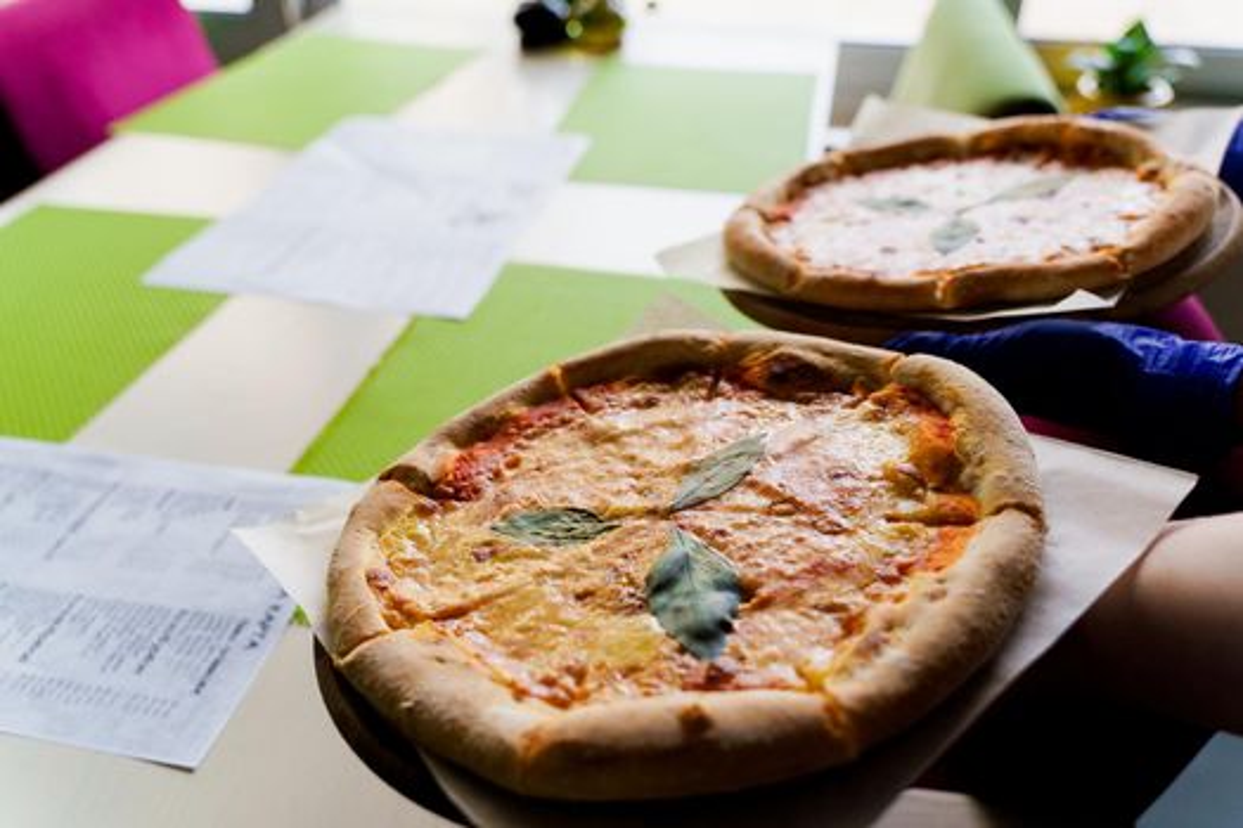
Figure out whether the paper menu at pixel (380, 218) or the basil leaf at pixel (694, 594) is nearer the camera. The basil leaf
Length of the margherita pizza at pixel (692, 561) (longest side) in m? About 0.268 metres
Measure the width of the basil leaf at pixel (694, 594) from the image. In m, please. About 0.034 metres
how far away is the paper menu at pixel (380, 218) from the basil leaf at pixel (694, 594)
In m, please. About 0.635 metres
